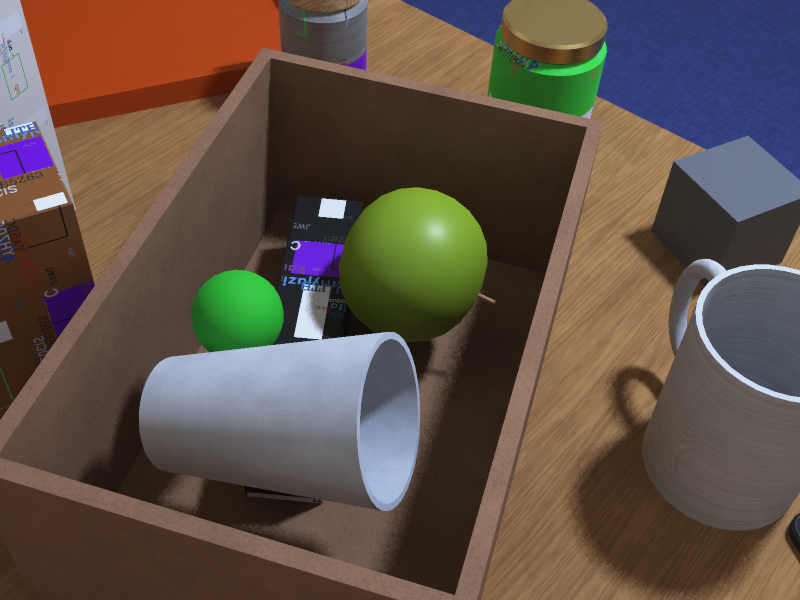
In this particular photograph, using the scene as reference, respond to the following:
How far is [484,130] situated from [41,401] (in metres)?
0.28

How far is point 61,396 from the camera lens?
1.394 ft

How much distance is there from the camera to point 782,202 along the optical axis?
0.60 m

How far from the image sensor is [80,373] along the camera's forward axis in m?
0.44

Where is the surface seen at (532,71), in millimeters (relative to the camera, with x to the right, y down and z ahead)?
(86, -149, 646)

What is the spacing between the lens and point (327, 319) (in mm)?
537

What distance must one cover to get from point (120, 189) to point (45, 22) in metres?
0.21

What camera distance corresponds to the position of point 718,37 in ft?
7.00

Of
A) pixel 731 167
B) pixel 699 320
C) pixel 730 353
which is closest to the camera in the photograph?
pixel 699 320

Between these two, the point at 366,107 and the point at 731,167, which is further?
the point at 731,167

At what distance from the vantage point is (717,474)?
485 mm

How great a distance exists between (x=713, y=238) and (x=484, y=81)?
0.24 m

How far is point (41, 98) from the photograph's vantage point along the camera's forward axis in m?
0.58

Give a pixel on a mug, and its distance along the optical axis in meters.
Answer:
(721, 416), 0.459 meters

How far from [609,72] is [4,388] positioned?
1.74 metres

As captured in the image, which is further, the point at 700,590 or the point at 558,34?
the point at 558,34

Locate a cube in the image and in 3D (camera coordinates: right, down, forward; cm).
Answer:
(729, 207), at (19.6, -5.5, 59.1)

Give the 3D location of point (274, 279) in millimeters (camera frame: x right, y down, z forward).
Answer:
(-78, -13, 614)

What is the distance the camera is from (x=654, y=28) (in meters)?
2.15
